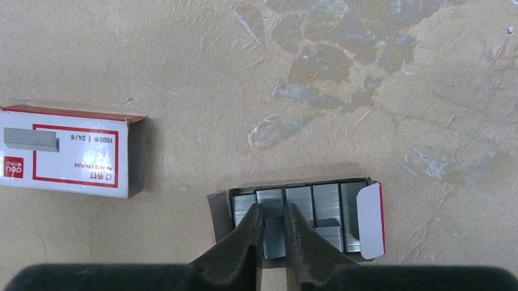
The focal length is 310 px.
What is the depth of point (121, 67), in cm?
15.6
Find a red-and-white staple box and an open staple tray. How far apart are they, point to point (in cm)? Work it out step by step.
Red-and-white staple box: pixel (63, 151), depth ≈ 14.7 cm
Open staple tray: pixel (371, 220), depth ≈ 15.0 cm
Difference in the image plane ≈ 15.0 cm
Depth difference = 15.0 - 14.7 = 0.3 cm
Straight-line distance = √(difference in the image plane² + depth difference²) = √(15.0² + 0.3²) = 15.0 cm
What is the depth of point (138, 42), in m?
0.154
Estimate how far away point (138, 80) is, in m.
0.156
